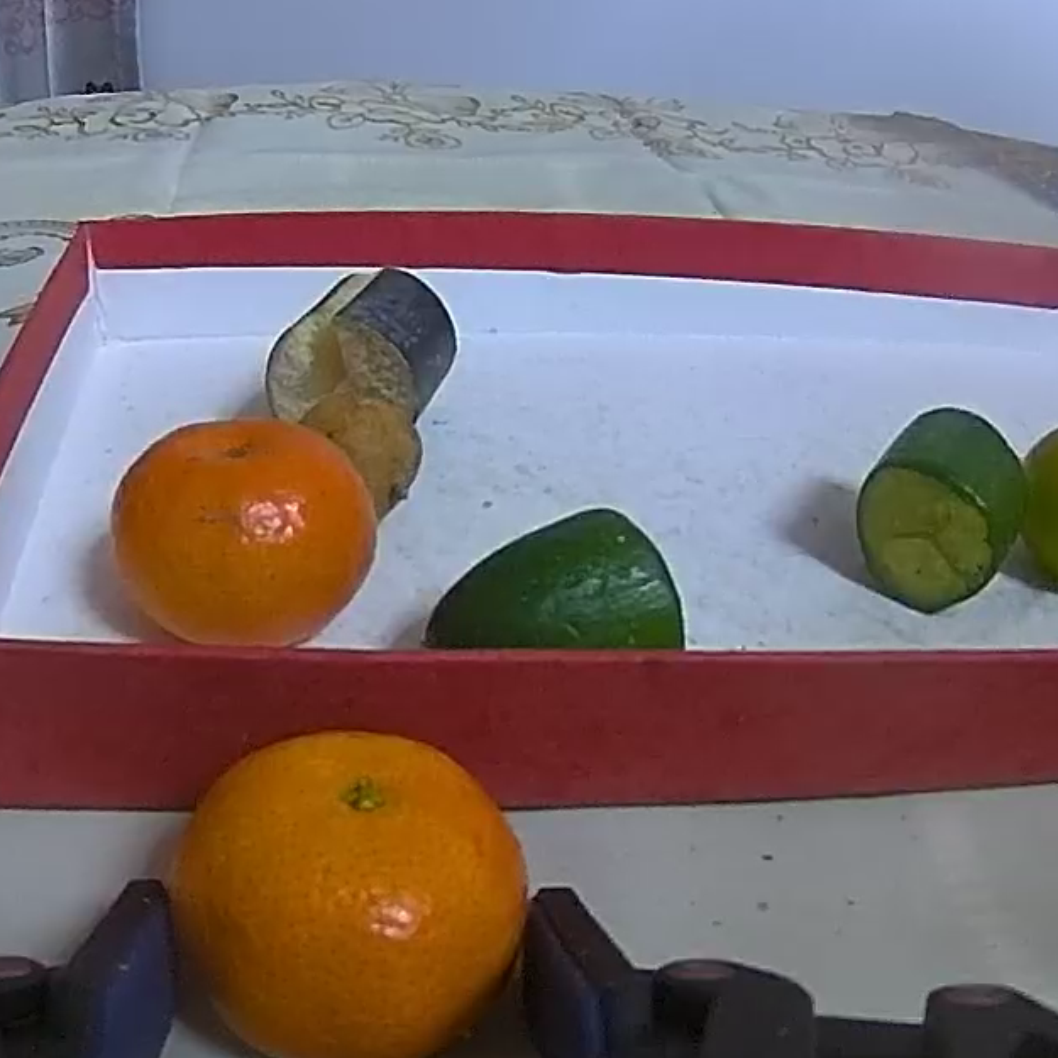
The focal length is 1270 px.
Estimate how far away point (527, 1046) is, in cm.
15.3
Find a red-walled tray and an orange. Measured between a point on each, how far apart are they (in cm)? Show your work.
Red-walled tray: at (85, 715), depth ≈ 17.5 cm
Orange: at (349, 876), depth ≈ 13.1 cm
Offset across the image ≈ 4.0 cm
Depth offset = 17.5 − 13.1 = 4.4 cm
Distance = √(offset across the image² + depth offset²) = √(4.0² + 4.4²) = 5.9 cm
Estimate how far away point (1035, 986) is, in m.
0.158
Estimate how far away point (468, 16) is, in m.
1.111
